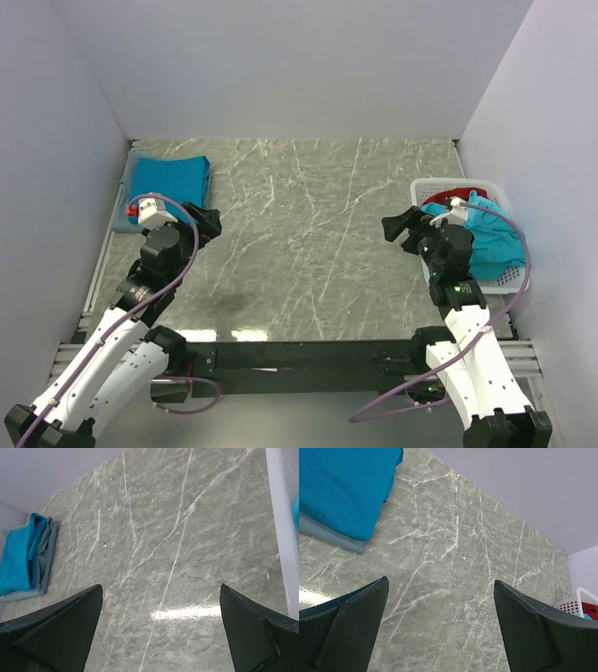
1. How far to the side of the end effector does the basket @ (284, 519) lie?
Maybe 11.4 cm right.
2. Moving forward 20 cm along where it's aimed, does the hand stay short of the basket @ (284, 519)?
no
